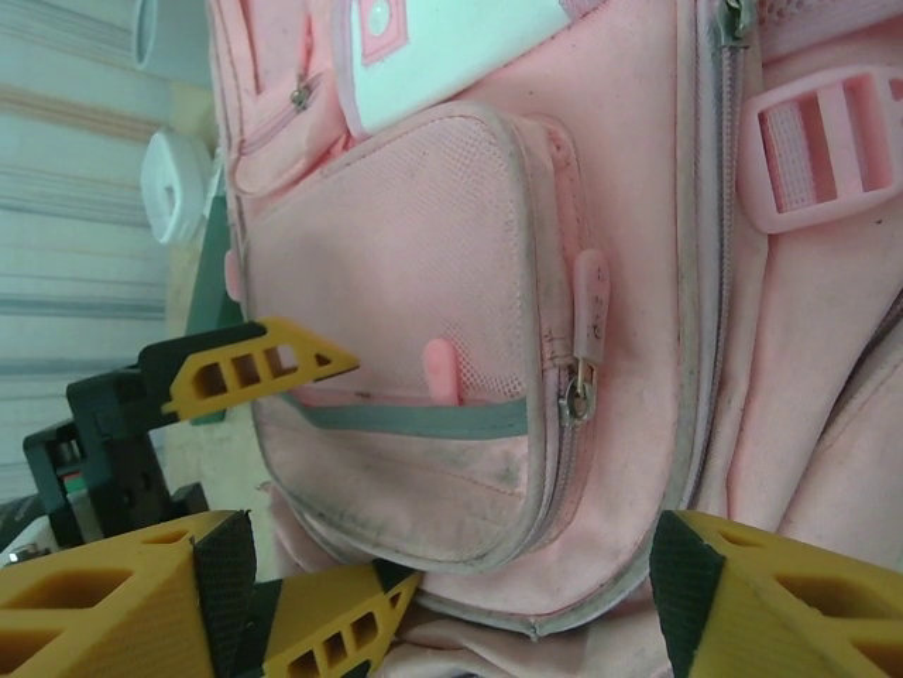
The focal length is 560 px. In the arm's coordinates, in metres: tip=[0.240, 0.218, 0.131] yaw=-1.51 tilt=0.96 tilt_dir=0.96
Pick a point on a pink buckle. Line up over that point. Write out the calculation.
Pink buckle: pixel (823, 134)
Spot straight below the gripper: (670, 479)
Error right in the image ≈ 0.035 m
Error up in the image ≈ 0.081 m
Image right, in the arm's axes = (cos(yaw), sin(yaw)) = (cos(-1.51), sin(-1.51)) = (0.061, -0.998)
Image up, in the arm's axes = (-sin(yaw), cos(yaw)) = (0.998, 0.061)
Move = error right × image right + error up × image up = 0.035 × (0.061, -0.998) + 0.081 × (0.998, 0.061) = (0.083, -0.030) m
New position = tip + move = (0.240, 0.218) + (0.083, -0.030) = (0.323, 0.188) m
Length of the move = √(0.083² + (-0.030)²) = 0.088 m
Already lined up (within 0.02 m)? 0.088 ≥ 0.02, so no
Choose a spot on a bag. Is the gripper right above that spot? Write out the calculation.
Bag: pixel (528, 246)
Spot straight below the gripper: (670, 479)
Error right in the image ≈ -0.023 m
Error up in the image ≈ 0.060 m
Image right, in the arm's axes = (cos(yaw), sin(yaw)) = (cos(-1.51), sin(-1.51)) = (0.061, -0.998)
Image up, in the arm's axes = (-sin(yaw), cos(yaw)) = (0.998, 0.061)
Move = error right × image right + error up × image up = -0.023 × (0.061, -0.998) + 0.060 × (0.998, 0.061) = (0.058, 0.027) m
New position = tip + move = (0.240, 0.218) + (0.058, 0.027) = (0.298, 0.245) m
Length of the move = √(0.058² + 0.027²) = 0.064 m
Lined up (within 0.02 m)? 0.064 ≥ 0.02, so no
